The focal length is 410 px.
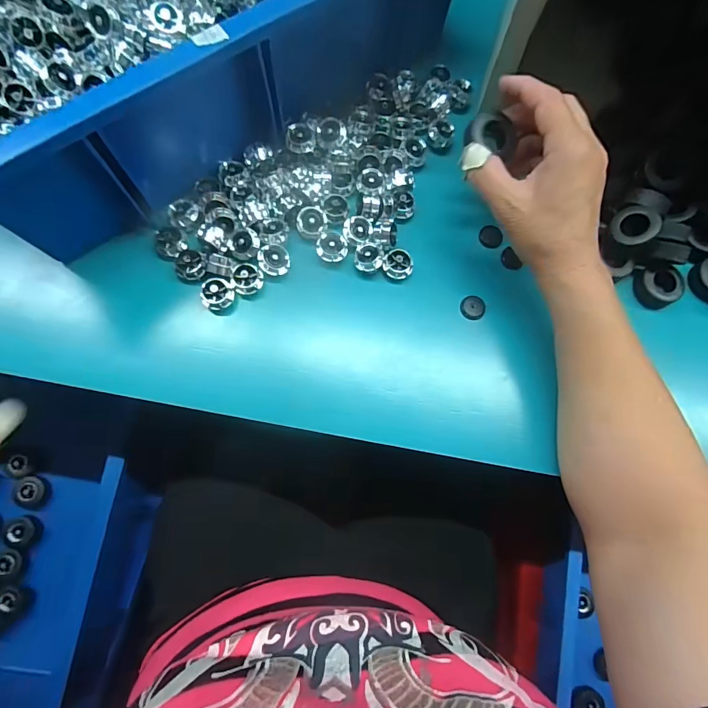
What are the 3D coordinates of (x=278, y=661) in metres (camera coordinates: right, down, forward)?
(-0.047, 0.196, 0.248)

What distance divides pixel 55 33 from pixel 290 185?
207mm

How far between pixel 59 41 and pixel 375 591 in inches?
21.17

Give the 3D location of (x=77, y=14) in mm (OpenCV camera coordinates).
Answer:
(-212, -259, 354)

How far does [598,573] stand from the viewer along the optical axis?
0.264 metres

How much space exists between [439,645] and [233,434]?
1.166 feet

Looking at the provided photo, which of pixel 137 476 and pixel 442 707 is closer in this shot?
pixel 442 707

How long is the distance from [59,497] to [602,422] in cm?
61.4

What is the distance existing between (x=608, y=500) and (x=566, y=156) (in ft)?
0.753

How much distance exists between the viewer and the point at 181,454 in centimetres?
50.1

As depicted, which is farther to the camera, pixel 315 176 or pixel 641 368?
pixel 315 176

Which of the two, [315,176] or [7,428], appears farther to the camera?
[315,176]

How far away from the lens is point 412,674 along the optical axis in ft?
0.751

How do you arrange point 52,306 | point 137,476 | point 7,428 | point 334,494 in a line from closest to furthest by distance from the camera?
1. point 7,428
2. point 52,306
3. point 137,476
4. point 334,494

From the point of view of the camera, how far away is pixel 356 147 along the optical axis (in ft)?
1.223

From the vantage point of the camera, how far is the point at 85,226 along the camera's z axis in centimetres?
33.2

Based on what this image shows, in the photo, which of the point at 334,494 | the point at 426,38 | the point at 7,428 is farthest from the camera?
the point at 334,494

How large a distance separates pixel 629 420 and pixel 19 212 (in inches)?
16.62

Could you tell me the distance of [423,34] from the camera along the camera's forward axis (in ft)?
1.355

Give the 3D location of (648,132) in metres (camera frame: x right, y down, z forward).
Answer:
(0.257, -0.190, 0.358)

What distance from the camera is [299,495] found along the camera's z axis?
1.770 feet

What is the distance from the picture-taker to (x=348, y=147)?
37.3cm

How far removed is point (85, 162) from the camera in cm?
28.3
